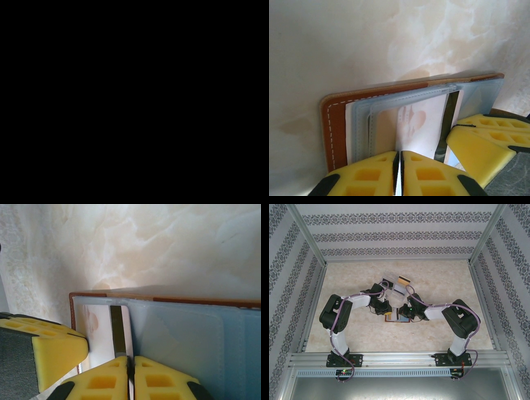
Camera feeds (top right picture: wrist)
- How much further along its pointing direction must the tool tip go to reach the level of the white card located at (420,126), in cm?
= 1.1
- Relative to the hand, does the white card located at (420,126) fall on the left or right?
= right
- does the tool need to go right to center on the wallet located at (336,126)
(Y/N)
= N
